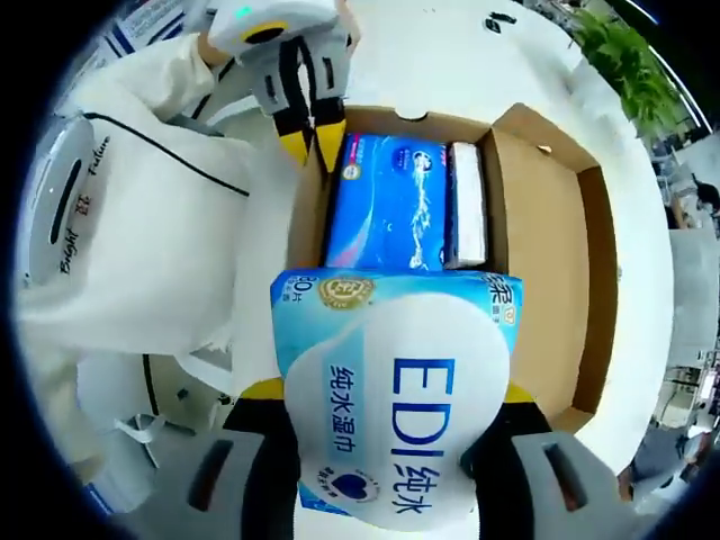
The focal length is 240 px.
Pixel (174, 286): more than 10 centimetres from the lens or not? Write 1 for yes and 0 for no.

1

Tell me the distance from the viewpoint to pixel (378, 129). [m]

Roughly 0.189 metres from the viewpoint.

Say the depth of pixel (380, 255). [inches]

Depth: 7.3 inches.

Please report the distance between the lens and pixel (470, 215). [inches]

The depth is 7.3 inches.

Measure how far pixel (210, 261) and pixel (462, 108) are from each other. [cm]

Around 39.9 centimetres.

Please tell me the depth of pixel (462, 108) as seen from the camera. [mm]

Around 269 millimetres.

